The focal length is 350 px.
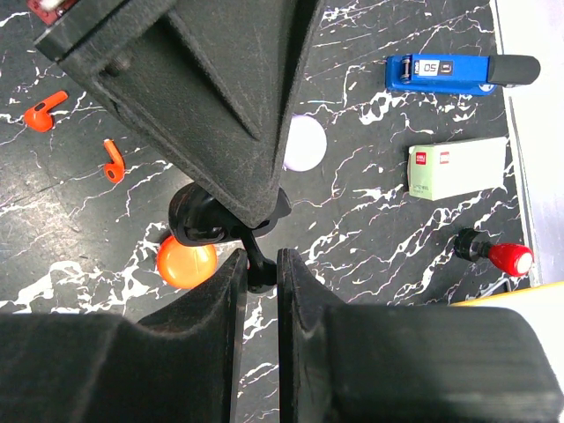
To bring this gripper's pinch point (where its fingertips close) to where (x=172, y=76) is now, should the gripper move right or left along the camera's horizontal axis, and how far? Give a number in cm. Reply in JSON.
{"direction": "left", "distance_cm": 2.0}

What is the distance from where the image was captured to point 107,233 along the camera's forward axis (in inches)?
10.89

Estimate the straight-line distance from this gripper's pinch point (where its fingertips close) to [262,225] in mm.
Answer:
16

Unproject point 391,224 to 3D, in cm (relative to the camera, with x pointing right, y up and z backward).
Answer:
(12.2, -1.1, -38.8)

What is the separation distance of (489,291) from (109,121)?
0.508 meters

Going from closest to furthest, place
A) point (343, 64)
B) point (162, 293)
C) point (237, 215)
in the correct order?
point (237, 215)
point (162, 293)
point (343, 64)

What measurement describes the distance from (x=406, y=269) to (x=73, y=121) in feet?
1.200

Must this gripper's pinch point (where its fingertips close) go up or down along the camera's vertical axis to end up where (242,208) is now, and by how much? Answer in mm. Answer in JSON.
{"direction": "up", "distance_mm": 19}

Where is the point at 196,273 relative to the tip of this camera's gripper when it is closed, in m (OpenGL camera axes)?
(-0.064, -0.032, -0.140)

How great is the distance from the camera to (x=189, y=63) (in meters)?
0.089

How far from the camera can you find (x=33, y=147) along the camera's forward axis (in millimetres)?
246

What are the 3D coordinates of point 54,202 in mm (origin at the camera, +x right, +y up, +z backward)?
(-172, 9, -258)

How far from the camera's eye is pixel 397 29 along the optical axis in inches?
13.36

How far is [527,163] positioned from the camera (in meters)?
0.463

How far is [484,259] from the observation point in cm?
46.4

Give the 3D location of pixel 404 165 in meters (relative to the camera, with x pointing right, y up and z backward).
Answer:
(0.134, 0.054, -0.378)

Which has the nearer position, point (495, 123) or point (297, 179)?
point (297, 179)

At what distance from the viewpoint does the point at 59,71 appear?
0.795 ft

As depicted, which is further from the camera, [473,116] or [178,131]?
[473,116]

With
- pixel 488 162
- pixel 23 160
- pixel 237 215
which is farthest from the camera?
pixel 488 162

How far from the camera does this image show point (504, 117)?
0.423m

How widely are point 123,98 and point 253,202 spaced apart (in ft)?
0.183

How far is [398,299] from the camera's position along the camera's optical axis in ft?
1.368

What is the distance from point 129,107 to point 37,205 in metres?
0.225

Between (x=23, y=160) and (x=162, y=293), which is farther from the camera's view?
(x=162, y=293)

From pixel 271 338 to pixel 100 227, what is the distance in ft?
0.647

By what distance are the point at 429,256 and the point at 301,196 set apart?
0.637 ft
